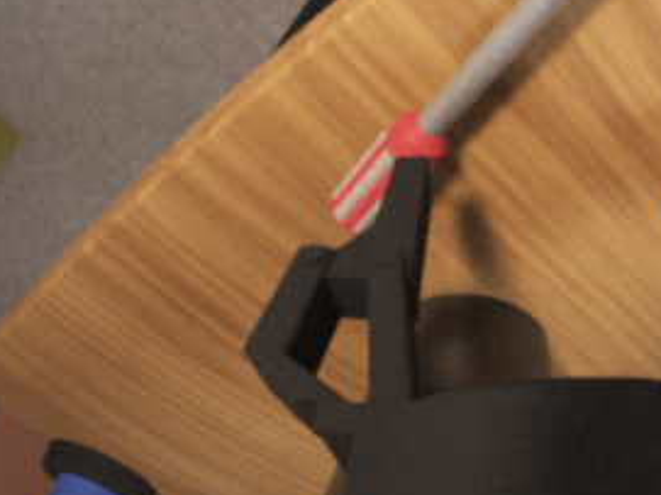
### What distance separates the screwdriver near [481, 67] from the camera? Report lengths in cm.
approximately 14.9 centimetres

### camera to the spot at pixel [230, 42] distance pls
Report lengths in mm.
approximately 1250 millimetres

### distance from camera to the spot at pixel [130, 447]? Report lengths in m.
approximately 0.432 metres

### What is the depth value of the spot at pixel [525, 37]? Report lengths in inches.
approximately 5.5 inches

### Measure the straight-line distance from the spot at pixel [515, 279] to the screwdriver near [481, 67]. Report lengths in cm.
approximately 8.9 centimetres

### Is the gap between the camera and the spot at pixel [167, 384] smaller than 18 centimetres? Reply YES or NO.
NO

